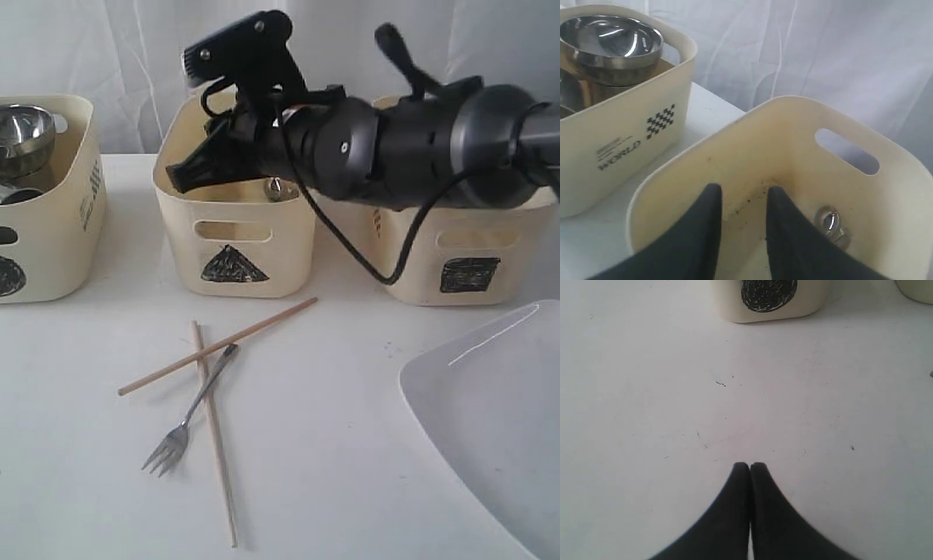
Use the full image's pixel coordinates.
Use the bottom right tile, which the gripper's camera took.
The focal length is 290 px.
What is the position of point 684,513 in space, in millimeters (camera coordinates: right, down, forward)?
(-45, 79, 213)

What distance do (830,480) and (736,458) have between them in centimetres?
7.7

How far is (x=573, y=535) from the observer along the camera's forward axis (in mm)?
208

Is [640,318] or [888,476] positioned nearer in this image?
[888,476]

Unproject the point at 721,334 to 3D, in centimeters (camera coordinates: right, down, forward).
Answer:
(-3.1, -9.1, 36.1)

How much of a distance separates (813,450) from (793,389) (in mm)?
75

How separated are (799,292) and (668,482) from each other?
25.2 cm

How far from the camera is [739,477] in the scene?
3.96 inches

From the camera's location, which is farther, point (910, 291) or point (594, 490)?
point (910, 291)

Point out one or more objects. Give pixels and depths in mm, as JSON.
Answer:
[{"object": "circle bin", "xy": [769, 299], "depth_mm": 333}]

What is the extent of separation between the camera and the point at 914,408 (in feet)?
0.875

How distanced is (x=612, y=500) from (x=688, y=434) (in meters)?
0.079

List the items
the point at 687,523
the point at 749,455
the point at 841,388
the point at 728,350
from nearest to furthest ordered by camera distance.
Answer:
the point at 687,523, the point at 749,455, the point at 841,388, the point at 728,350

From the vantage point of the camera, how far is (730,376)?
0.310m

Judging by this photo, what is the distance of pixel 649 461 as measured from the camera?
24.6 centimetres

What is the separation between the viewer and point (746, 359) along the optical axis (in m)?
0.326

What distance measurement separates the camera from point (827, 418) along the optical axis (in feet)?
0.868

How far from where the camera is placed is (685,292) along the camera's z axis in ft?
1.431
